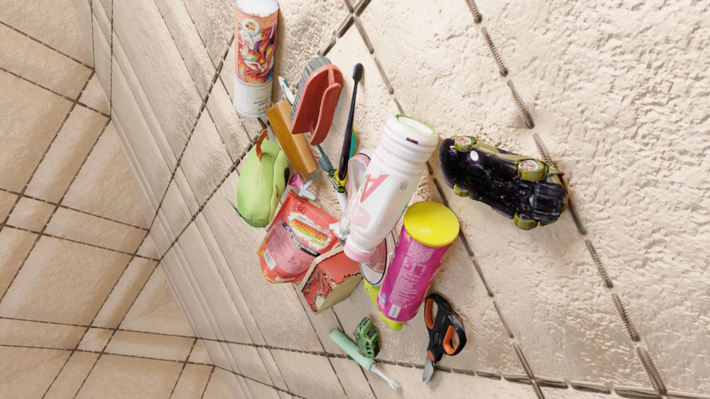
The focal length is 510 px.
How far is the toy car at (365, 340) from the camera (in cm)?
97.8
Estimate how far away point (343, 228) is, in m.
0.736
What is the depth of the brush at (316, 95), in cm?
76.2
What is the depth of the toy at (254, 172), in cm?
95.1
